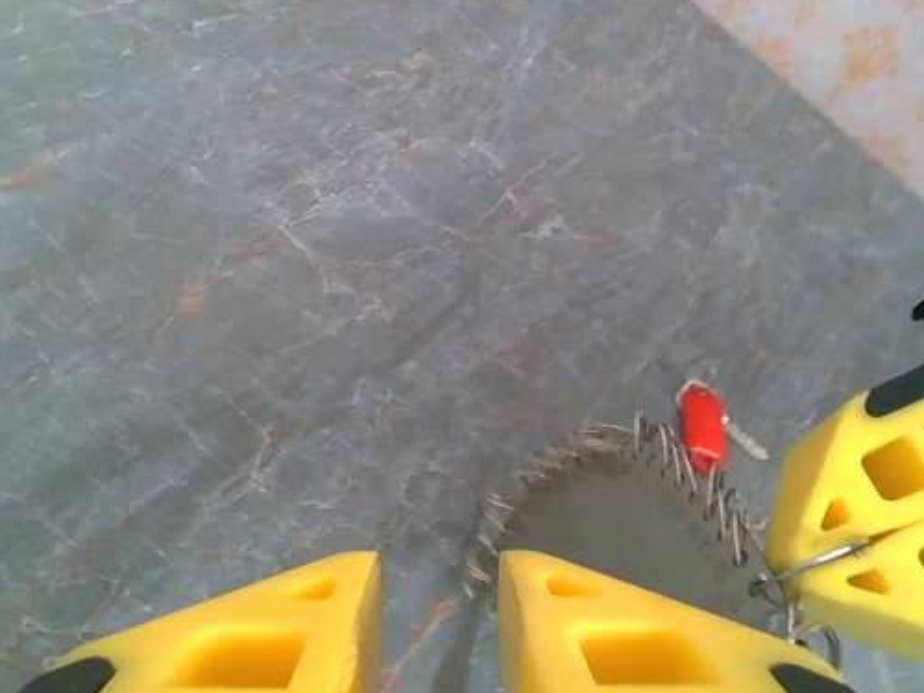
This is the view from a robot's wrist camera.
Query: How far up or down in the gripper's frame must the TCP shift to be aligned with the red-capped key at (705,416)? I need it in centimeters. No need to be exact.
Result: Down: 13 cm.
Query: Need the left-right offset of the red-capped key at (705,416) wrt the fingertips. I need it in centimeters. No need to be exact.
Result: Right: 13 cm.
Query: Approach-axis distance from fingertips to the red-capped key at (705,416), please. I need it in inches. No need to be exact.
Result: 9 in.
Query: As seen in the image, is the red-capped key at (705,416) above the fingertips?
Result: Yes.
